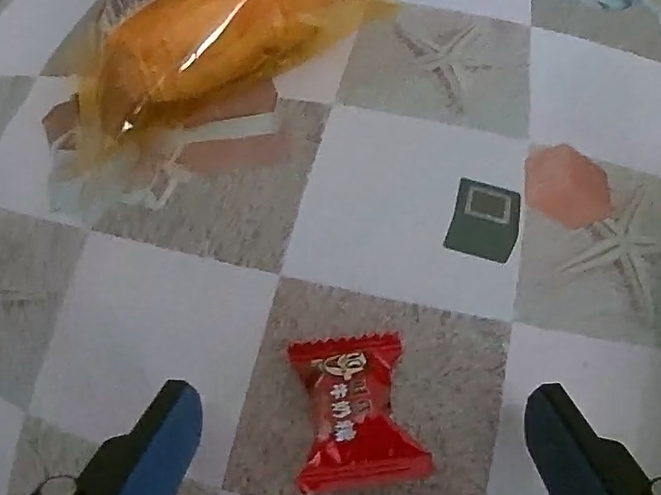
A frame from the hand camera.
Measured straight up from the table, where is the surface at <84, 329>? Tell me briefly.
Its height is 0.0 cm.

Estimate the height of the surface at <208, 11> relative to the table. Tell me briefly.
Its height is 3.7 cm.

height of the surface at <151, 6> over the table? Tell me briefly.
It's 3.8 cm up.

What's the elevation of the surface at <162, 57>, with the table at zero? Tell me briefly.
Its height is 3.4 cm.

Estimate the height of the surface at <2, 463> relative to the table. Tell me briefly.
It's 0.0 cm up.

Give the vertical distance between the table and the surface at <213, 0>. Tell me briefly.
Its height is 3.8 cm.

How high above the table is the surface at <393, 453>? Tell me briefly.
It's 1.9 cm up.

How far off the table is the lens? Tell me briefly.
The camera is at 13.2 cm.

